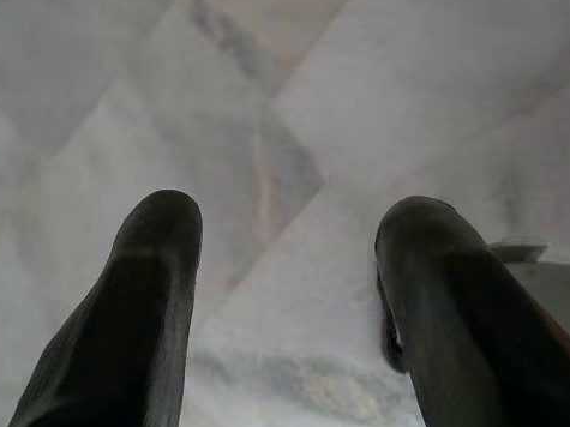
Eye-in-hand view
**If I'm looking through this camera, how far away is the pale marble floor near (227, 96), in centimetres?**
66.0 cm

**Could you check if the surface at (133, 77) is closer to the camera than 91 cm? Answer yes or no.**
yes

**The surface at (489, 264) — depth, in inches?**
3.1 in

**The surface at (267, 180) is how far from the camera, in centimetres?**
65.7 cm

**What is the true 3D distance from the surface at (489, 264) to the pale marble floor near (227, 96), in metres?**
0.617 m

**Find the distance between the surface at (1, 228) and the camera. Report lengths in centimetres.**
76.0 cm

